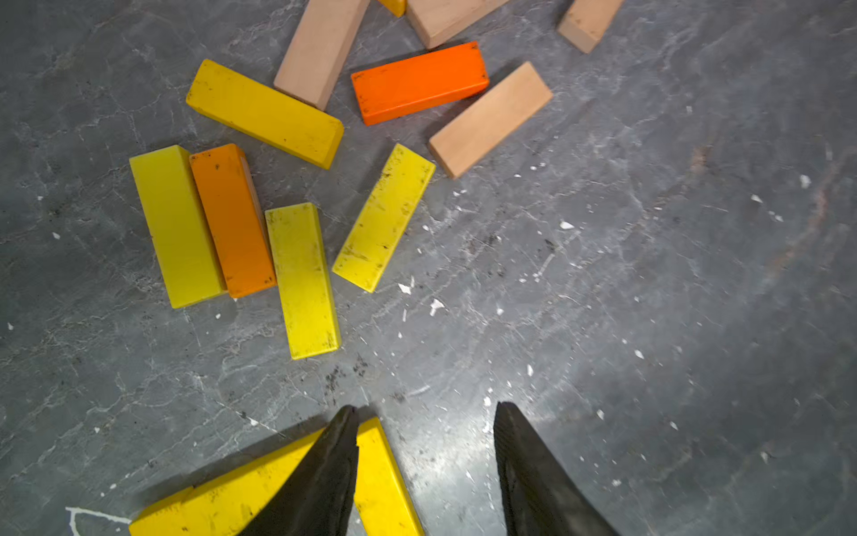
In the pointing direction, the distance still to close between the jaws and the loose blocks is 10 centimetres.
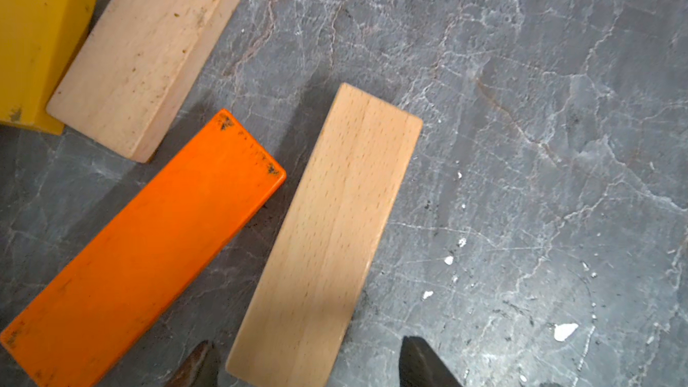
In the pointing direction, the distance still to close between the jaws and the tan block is 2 centimetres.
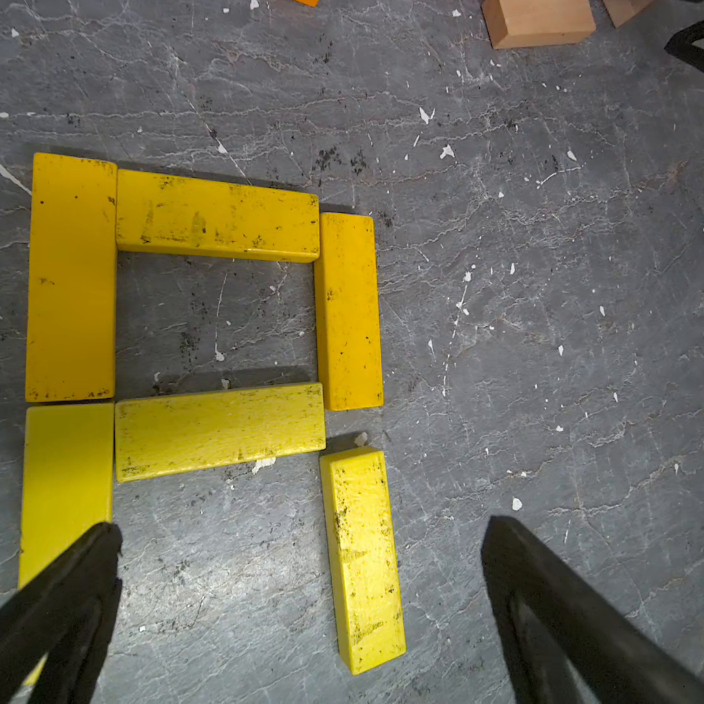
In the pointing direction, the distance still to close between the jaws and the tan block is 27 centimetres.
